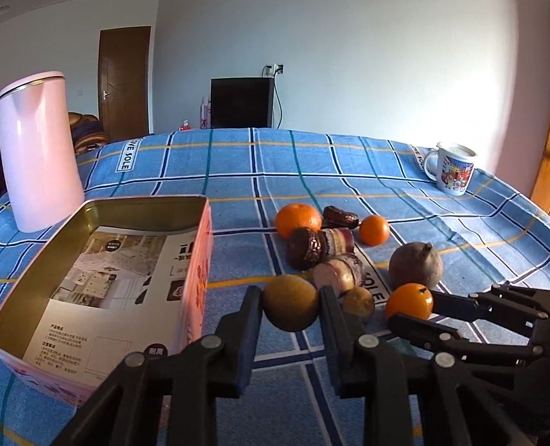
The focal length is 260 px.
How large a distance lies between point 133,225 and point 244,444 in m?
0.239

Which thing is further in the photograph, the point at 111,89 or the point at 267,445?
the point at 111,89

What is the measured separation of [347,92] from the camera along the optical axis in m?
1.290

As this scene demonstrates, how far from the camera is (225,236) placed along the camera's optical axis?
0.869 ft

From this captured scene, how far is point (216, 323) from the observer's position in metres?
0.171

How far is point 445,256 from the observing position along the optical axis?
24.8cm

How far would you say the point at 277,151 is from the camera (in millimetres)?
449

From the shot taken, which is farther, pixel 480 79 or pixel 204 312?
pixel 480 79

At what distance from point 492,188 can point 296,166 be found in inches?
17.08

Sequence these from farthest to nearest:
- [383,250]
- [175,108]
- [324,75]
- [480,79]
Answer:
[175,108] > [324,75] > [480,79] > [383,250]

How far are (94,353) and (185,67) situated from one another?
3.254 meters

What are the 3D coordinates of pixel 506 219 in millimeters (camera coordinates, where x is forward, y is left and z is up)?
(340, -442, 10)

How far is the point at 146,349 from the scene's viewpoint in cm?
14.1

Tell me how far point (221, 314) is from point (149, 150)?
35.7cm

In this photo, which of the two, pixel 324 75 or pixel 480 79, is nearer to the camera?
pixel 480 79

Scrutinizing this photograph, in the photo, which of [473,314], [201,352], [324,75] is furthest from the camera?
[324,75]

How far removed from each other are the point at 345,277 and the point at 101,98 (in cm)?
442.5

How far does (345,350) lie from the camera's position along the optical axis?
0.072 m

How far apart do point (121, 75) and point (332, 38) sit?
356.7 centimetres

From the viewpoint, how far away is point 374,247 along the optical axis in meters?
0.262

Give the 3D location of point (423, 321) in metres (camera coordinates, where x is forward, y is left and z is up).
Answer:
(0.132, -0.092, -0.062)

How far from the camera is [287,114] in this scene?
1.671 m

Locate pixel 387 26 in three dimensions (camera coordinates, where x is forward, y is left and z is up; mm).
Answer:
(947, -568, 1047)
